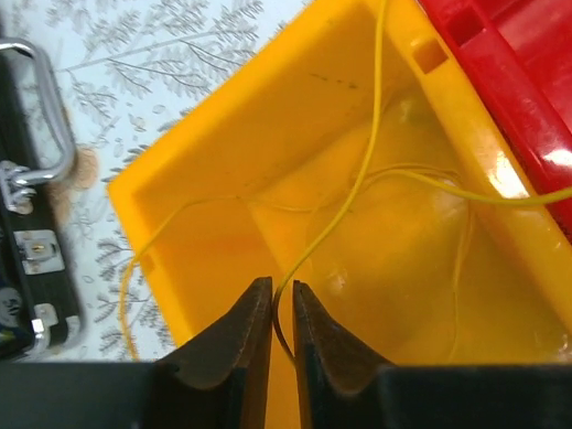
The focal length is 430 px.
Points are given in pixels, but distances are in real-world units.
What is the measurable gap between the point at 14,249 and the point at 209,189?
15.7 cm

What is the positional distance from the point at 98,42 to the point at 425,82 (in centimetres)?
23.8

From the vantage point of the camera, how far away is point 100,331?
278 millimetres

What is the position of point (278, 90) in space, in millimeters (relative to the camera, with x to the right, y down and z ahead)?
(-2, -39, 138)

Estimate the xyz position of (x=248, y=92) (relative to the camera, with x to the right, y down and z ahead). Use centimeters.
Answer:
(-1.1, -3.7, 13.5)

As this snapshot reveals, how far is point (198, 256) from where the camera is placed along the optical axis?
16.8 centimetres

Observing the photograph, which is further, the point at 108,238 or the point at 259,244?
the point at 108,238

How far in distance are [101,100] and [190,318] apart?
186 mm

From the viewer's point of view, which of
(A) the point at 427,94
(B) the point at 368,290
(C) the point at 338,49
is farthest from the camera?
(B) the point at 368,290

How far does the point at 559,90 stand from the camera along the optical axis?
0.16 m

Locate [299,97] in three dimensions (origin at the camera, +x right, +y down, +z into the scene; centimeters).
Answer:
(0.4, -3.9, 14.8)

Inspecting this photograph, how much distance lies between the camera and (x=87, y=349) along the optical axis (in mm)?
284

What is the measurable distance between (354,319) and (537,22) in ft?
0.45

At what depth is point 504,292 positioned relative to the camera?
6.59 inches

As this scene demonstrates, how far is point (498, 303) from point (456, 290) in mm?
16

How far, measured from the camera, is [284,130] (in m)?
0.17

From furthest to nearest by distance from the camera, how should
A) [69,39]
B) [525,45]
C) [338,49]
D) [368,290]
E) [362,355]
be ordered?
[69,39]
[368,290]
[525,45]
[338,49]
[362,355]

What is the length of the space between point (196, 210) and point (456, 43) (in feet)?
0.38

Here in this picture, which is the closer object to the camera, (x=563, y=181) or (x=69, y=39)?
(x=563, y=181)

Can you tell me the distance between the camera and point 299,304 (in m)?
0.12

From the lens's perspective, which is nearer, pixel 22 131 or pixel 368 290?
pixel 368 290

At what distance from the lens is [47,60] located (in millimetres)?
299

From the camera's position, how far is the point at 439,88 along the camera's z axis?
0.352 feet
